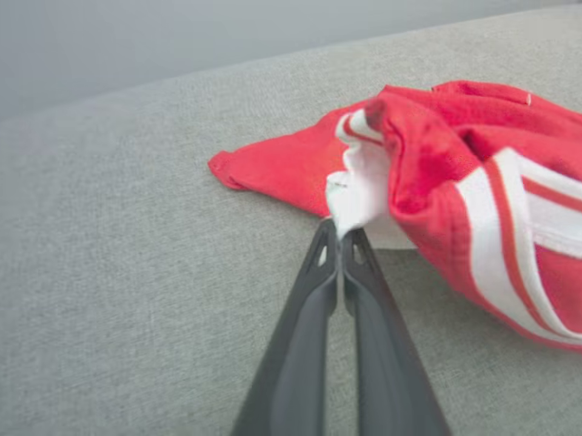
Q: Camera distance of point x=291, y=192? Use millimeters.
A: 191mm
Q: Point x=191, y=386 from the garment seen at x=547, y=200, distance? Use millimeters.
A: 172mm
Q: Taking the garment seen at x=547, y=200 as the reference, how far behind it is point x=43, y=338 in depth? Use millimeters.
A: 100mm
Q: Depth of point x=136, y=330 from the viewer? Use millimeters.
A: 171mm
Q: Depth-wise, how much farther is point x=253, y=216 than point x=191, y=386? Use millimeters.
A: 41mm
